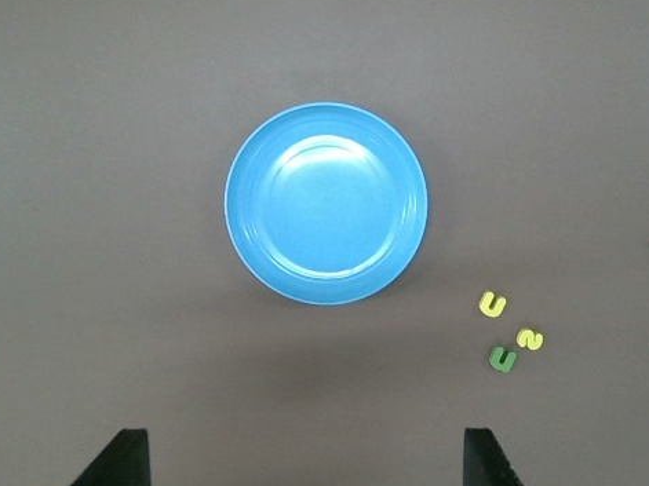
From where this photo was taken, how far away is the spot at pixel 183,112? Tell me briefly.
That's 53.7 cm.
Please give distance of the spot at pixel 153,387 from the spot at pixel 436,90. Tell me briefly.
Roughly 42.8 cm.
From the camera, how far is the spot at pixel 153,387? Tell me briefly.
57.7 cm.
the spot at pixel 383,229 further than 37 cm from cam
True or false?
true
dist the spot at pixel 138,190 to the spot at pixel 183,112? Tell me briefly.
9.2 cm
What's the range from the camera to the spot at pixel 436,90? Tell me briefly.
I'd estimate 52.7 cm.
